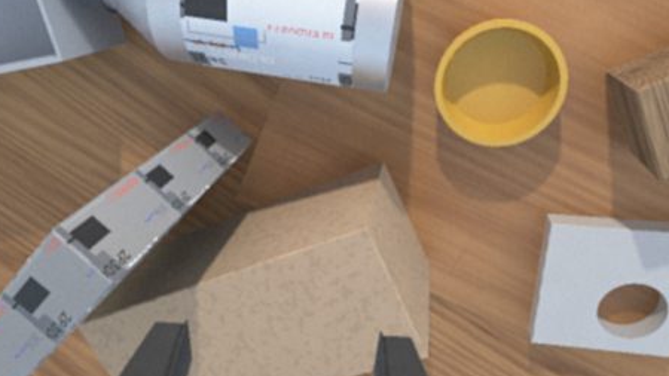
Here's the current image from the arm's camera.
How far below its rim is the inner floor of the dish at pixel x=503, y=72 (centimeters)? 1.8cm
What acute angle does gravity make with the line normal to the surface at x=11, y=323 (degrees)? 0°
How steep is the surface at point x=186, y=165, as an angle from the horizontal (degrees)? 90°
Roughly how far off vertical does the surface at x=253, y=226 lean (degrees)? 0°
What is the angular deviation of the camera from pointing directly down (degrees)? 24°
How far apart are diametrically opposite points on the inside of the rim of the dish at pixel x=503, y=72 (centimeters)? 5.5cm
